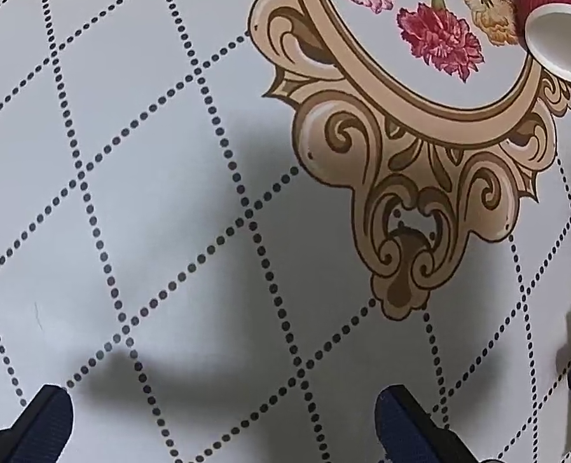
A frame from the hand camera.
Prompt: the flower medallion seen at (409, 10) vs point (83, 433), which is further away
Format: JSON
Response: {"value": "flower medallion seen at (409, 10)"}

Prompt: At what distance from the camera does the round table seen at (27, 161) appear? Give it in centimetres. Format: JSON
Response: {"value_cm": 15.5}

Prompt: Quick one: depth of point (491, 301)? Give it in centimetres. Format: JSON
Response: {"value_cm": 18.5}

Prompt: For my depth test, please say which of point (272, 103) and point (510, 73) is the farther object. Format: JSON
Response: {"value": "point (510, 73)"}

